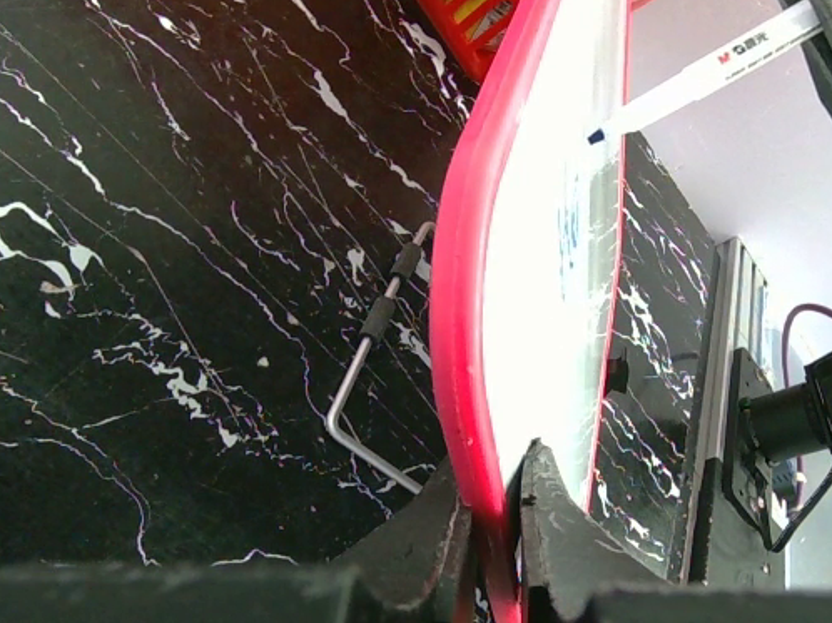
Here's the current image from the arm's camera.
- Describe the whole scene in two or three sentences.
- A dark gripper holds the edge of a whiteboard with a pinkish-red frame above a black marbled surface with white veins. A white marker held by something dark at the upper right points its dark tip toward the board. A bent metal rod lies on the surface, part of a red basket-like container shows at the top, and a metal rail with a black mechanical part stands on the right.
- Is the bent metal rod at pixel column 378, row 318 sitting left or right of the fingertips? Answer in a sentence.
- From the hand's current position, the bent metal rod at pixel column 378, row 318 is to the left.
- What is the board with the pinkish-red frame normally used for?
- It is normally used for writing or drawing with markers that can be wiped off.
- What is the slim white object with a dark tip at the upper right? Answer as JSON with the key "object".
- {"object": "marker"}
